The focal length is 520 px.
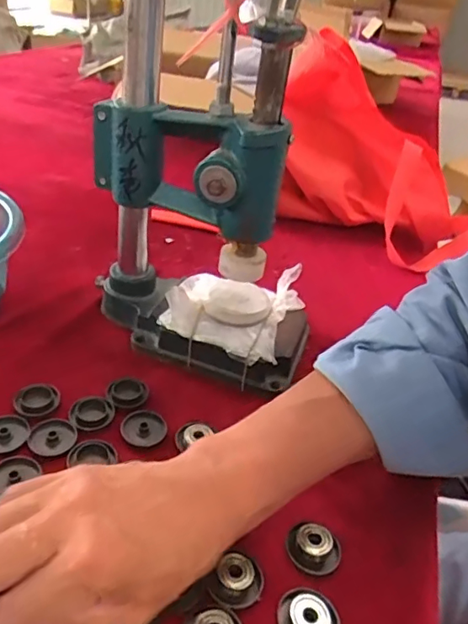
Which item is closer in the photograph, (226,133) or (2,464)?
(2,464)

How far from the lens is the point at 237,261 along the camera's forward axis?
1.454ft

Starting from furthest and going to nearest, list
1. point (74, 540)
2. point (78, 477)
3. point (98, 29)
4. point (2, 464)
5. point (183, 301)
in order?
point (98, 29) → point (183, 301) → point (2, 464) → point (78, 477) → point (74, 540)

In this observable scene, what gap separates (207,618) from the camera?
0.946 feet

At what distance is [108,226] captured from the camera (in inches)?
25.94

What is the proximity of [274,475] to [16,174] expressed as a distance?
0.68 m

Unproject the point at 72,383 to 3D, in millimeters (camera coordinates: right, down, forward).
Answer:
(-131, 57, 424)

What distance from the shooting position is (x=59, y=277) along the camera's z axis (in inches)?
21.60

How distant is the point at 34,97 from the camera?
3.807 ft

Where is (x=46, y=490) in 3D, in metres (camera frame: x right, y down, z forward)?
(-0.096, 0.090, 0.269)

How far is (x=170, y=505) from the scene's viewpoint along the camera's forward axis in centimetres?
27.2

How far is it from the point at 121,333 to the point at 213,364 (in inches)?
3.88

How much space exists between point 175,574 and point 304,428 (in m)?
0.11

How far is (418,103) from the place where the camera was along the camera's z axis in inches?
74.06

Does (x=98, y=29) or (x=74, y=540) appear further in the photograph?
(x=98, y=29)

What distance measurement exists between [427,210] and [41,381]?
1.733 ft

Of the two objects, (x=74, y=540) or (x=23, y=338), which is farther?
(x=23, y=338)

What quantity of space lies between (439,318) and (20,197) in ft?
1.89

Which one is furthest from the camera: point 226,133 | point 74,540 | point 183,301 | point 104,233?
point 104,233

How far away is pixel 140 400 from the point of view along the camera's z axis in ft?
1.38

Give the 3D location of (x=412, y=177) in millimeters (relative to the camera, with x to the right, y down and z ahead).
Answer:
(232, -178, 688)

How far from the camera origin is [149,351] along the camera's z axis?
46.6 cm

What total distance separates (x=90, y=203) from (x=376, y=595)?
592 millimetres
